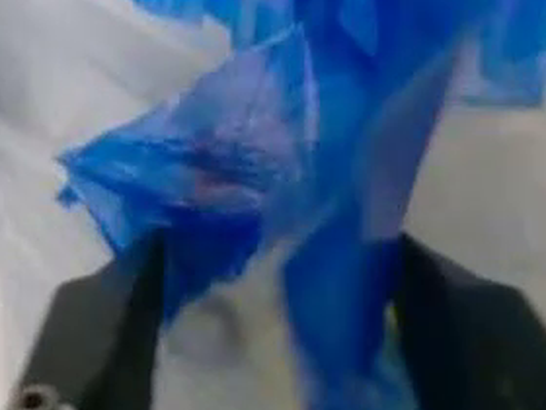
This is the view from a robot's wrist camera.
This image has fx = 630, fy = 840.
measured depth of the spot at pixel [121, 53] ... 21.6 centimeters
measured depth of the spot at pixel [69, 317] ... 10.8 centimeters
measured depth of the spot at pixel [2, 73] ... 19.3 centimeters
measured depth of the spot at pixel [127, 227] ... 14.3 centimeters
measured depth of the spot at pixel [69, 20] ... 21.2 centimeters
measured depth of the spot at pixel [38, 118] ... 19.6 centimeters
